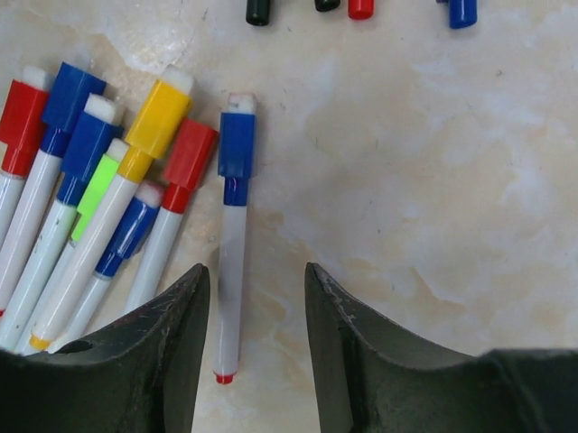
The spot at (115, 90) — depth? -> 5.7 inches.
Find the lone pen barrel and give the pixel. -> (230, 262)
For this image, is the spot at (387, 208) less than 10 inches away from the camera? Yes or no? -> Yes.
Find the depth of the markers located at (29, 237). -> 5.7 inches.
